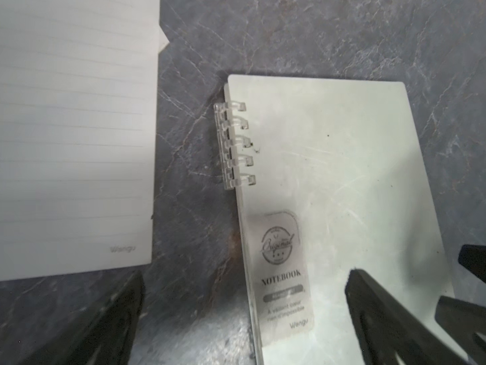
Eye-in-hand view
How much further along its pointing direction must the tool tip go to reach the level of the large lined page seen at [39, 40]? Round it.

about 6 cm

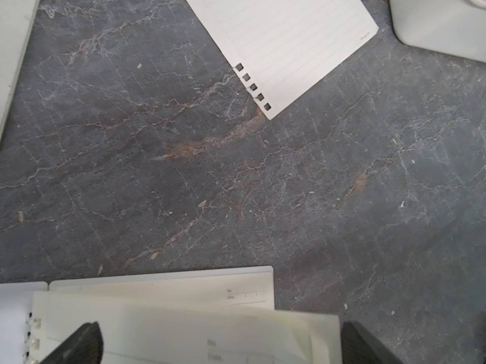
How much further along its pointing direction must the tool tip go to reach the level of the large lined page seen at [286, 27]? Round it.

about 22 cm

